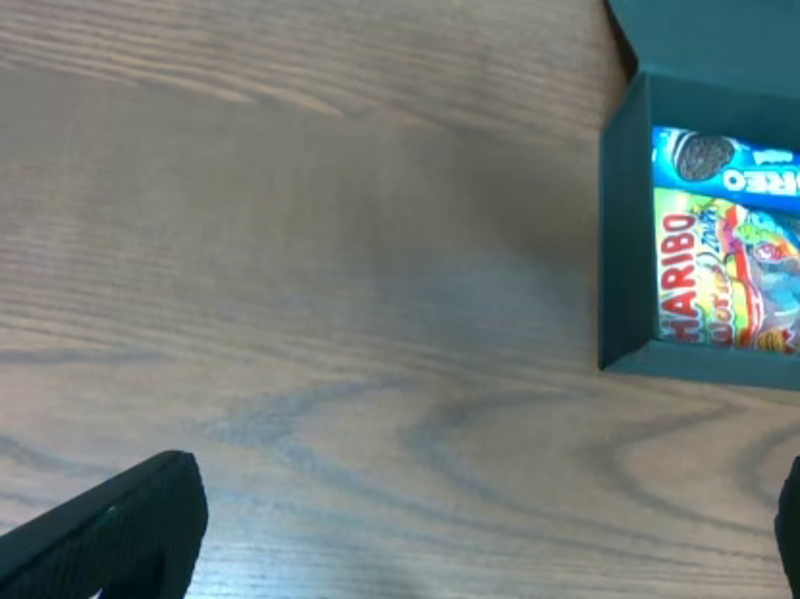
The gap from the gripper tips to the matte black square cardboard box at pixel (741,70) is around 40.7 centimeters.
